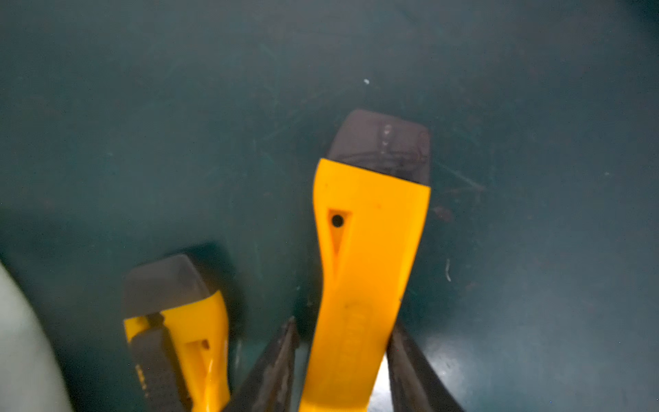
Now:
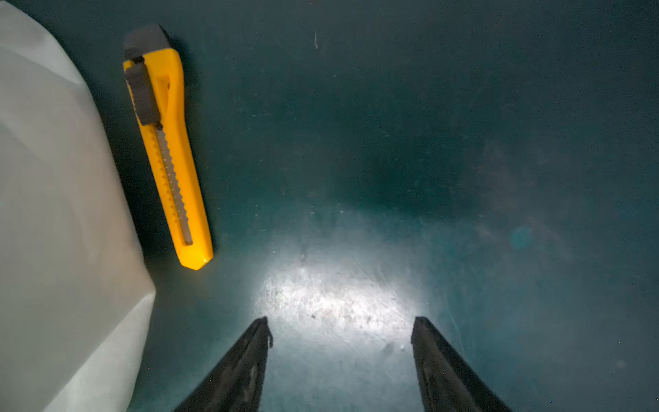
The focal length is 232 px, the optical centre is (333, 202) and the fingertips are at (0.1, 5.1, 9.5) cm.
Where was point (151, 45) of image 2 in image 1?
[177, 296]
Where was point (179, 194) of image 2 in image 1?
out of view
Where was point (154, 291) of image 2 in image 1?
out of view
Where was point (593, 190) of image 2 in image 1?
out of view
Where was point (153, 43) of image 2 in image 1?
[180, 292]
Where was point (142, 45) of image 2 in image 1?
[161, 296]
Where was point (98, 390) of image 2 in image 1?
out of view
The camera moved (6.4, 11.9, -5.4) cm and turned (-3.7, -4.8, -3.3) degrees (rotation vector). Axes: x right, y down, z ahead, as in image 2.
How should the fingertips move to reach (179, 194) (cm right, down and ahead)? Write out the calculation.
In image 1: out of view, so can't triangulate
Depth by eye ≈ 16.5 cm
Right of the camera = (x − centre x) × depth ÷ focal length = (179 − 333) × 16.5 ÷ 232 = -11.0 cm
Down from the camera = (y − centre y) × depth ÷ focal length = (194 − 202) × 16.5 ÷ 232 = -0.6 cm
From the fingertips = (right, down, depth) − fingertips = (-11.0, -0.6, 16.5) − (0.1, 5.1, 9.5) = (-11.1, -5.7, 7.0) cm
Between the fingers? no
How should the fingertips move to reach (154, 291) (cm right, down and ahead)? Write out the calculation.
In image 1: out of view, so can't triangulate
Depth by eye ≈ 18.0 cm
Right of the camera ≈ -14.0 cm
Down from the camera ≈ 6.5 cm
From the fingertips = (right, down, depth) − fingertips = (-14.0, 6.5, 18.0) − (0.1, 5.1, 9.5) = (-14.1, 1.4, 8.5) cm
Between the fingers? no
